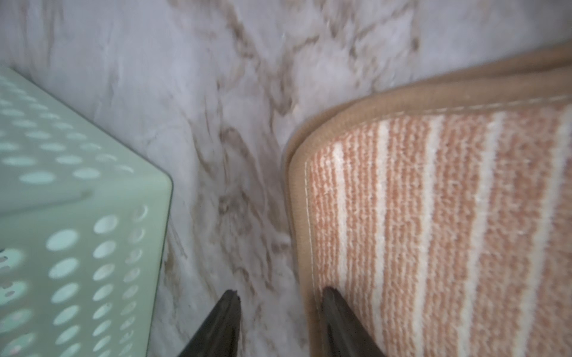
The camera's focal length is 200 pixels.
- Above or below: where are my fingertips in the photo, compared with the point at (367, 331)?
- Above.
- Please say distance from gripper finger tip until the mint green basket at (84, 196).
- Roughly 93 millimeters.
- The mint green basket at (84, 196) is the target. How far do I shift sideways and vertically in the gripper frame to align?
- Left 80 millimeters, then up 47 millimeters.
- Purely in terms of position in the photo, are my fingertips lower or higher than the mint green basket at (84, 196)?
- Lower.
